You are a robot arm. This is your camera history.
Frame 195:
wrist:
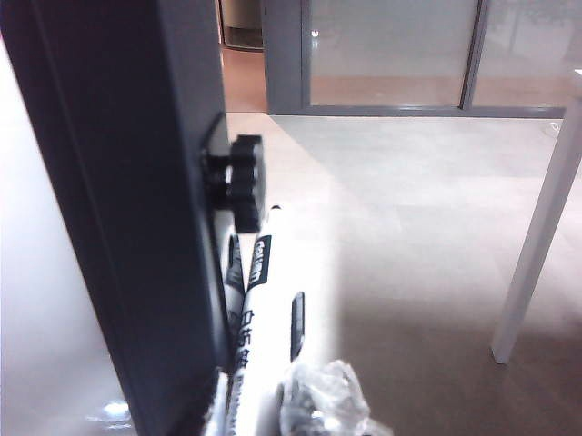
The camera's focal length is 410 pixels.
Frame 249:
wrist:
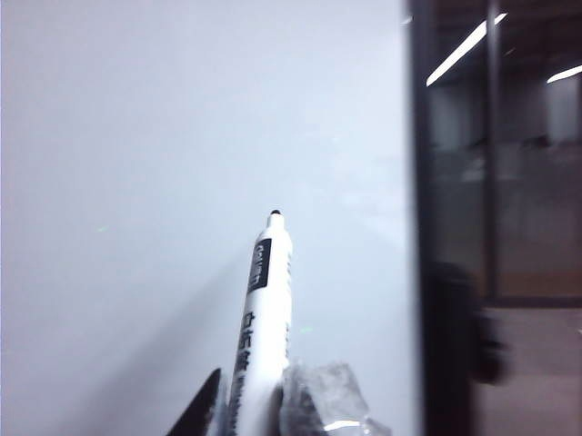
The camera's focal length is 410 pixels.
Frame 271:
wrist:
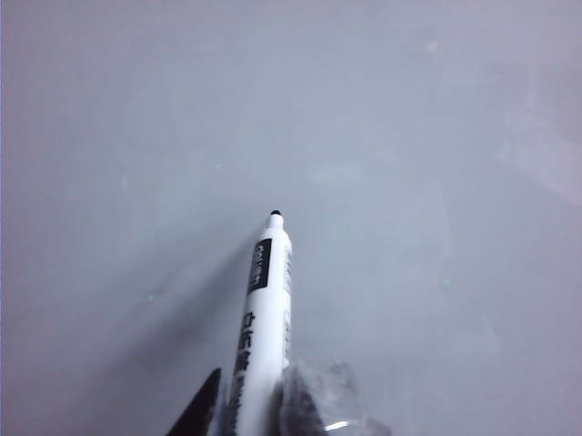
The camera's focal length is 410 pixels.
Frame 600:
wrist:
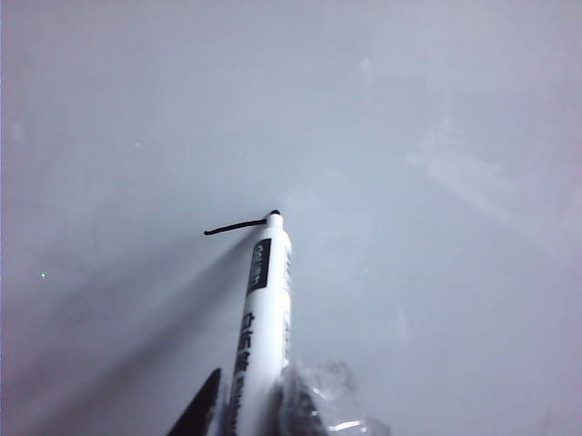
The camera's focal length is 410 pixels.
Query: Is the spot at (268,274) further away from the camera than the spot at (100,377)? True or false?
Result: false
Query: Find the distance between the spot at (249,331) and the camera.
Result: 11.4 centimeters
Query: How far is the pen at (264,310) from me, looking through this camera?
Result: 11.9 centimeters
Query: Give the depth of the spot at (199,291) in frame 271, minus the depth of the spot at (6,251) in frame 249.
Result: -5.8 centimeters
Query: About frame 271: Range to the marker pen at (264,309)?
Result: 12.2 centimeters
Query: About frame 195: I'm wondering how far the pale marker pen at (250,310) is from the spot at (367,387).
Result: 100.1 centimeters
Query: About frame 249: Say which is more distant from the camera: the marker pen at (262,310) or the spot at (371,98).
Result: the spot at (371,98)
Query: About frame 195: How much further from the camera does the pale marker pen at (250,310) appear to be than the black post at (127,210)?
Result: 3.4 centimeters
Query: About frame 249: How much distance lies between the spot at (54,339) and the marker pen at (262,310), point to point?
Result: 25.5 centimeters
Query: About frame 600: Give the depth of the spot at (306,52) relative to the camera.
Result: 17.1 centimeters
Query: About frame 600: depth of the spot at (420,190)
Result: 18.4 centimeters
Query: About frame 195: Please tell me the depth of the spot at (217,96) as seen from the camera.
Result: 10.4 centimeters
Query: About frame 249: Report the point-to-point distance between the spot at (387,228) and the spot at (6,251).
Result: 26.8 centimeters
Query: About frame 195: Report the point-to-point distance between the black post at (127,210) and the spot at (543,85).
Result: 303.1 centimeters
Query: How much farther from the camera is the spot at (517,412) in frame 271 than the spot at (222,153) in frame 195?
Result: 11.9 centimeters
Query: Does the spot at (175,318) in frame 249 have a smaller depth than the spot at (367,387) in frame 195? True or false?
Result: true
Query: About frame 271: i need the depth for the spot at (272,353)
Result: 10.9 centimeters
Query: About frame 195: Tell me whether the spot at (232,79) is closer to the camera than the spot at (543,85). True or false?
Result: false
